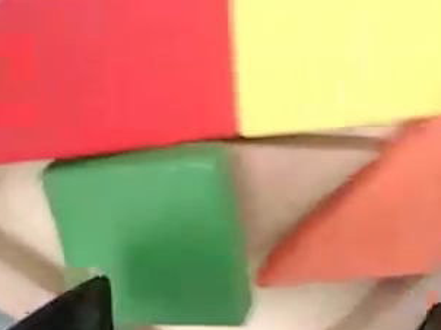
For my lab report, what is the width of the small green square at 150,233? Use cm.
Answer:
About 3.8 centimetres across.
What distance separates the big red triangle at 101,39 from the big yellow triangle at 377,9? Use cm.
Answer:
approx 4.9 centimetres
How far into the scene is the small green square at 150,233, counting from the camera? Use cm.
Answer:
Depth: 12.9 centimetres.
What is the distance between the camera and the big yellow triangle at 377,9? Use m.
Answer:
Close to 0.115 metres.
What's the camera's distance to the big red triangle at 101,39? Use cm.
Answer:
That's 11.8 centimetres.
